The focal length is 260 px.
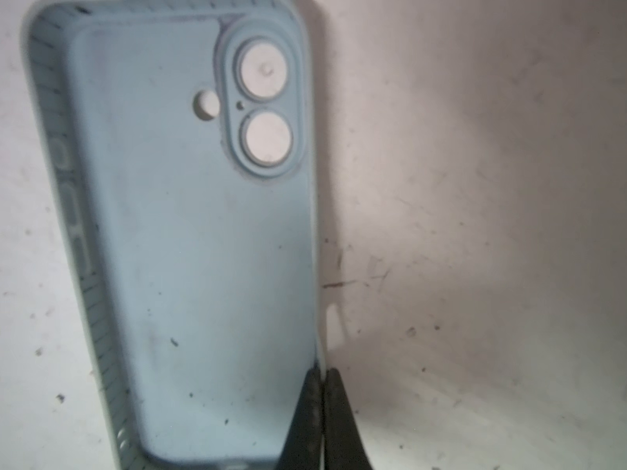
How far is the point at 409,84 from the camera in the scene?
0.079 metres

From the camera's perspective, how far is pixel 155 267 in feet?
0.299

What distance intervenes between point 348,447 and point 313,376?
0.089 feet

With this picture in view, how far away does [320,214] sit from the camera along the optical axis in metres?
0.087

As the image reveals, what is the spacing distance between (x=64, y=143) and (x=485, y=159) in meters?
0.131

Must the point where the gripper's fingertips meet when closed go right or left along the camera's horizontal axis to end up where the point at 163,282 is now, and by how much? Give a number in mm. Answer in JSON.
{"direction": "left", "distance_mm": 53}

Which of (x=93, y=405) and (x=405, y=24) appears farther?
(x=93, y=405)

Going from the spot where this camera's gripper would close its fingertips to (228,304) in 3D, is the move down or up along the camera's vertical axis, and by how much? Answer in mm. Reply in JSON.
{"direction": "up", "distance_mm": 26}

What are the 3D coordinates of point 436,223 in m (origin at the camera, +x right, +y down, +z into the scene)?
(0.042, -0.004, 0.087)

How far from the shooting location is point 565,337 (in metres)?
0.095

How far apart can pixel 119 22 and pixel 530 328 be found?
16.3 centimetres

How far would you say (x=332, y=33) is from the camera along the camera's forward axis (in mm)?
76

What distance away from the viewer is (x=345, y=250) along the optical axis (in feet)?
0.294

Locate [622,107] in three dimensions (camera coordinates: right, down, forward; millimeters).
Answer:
(98, -38, 79)

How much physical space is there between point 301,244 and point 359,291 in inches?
1.01

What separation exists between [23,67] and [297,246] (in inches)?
3.69

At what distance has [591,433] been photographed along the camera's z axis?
0.104 meters

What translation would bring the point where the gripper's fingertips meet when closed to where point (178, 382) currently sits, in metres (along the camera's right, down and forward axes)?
(-0.052, 0.002, 0.005)

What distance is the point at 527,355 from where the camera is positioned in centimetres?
9.7

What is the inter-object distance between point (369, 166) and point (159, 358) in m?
0.097

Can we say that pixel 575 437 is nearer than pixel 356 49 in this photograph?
No

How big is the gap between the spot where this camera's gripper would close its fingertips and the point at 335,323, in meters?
0.020

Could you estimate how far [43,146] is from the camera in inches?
3.19

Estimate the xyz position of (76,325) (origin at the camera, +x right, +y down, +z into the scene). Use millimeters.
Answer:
(-83, 30, 97)
